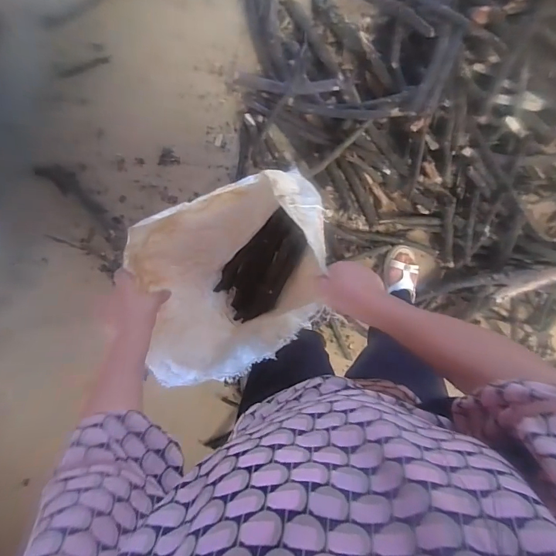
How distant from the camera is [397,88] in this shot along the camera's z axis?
112.0 centimetres

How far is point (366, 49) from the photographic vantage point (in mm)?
1122

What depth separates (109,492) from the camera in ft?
1.036

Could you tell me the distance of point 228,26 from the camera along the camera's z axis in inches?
48.11

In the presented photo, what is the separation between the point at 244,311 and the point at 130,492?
77.6cm

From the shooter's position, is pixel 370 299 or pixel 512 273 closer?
pixel 370 299

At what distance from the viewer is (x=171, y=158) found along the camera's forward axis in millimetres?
1255

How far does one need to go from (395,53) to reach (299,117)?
307 mm

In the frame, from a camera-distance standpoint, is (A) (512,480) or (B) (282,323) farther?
(B) (282,323)

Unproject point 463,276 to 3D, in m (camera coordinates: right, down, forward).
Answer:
(0.551, -0.004, 1.188)

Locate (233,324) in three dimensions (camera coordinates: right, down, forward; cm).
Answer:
(-12.0, 12.5, 108.8)

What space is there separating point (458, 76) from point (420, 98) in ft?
0.385

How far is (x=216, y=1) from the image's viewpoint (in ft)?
4.001

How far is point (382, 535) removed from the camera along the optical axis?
0.232m

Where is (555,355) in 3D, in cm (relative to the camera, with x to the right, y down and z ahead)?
(86.2, 23.9, 123.6)

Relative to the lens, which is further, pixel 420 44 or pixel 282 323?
pixel 420 44

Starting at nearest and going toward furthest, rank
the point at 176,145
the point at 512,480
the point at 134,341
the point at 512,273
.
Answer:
the point at 512,480, the point at 134,341, the point at 512,273, the point at 176,145

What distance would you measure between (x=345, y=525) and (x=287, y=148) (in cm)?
110.5

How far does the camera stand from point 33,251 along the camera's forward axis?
133.7cm

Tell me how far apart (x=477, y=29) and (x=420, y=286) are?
0.704 m

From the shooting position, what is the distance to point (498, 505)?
0.714 ft

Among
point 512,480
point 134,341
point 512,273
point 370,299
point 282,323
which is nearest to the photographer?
point 512,480

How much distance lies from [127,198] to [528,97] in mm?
1191
